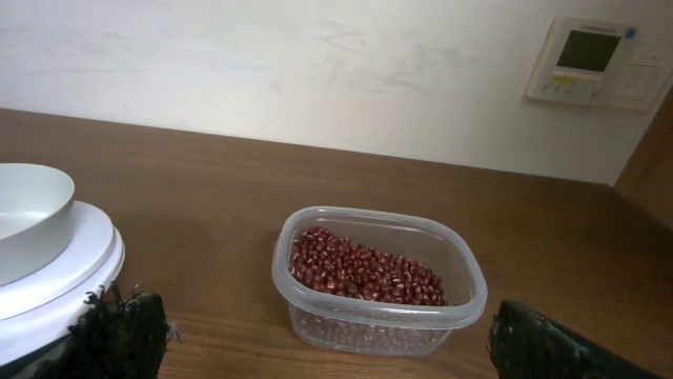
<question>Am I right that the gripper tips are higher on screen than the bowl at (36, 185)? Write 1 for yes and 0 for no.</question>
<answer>0.</answer>
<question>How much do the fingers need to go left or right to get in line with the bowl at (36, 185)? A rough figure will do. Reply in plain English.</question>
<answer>Maybe 10 inches left.</answer>
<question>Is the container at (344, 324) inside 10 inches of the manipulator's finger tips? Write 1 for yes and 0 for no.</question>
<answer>1</answer>
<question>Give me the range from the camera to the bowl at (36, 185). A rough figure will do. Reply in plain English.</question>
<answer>Roughly 12 inches from the viewpoint.</answer>
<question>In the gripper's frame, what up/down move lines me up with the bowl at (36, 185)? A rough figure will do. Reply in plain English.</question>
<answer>It's 2 inches down in the gripper's frame.</answer>
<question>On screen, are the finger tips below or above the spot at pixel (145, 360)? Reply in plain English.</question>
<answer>The finger tips appear above the spot at pixel (145, 360) in the photo.</answer>
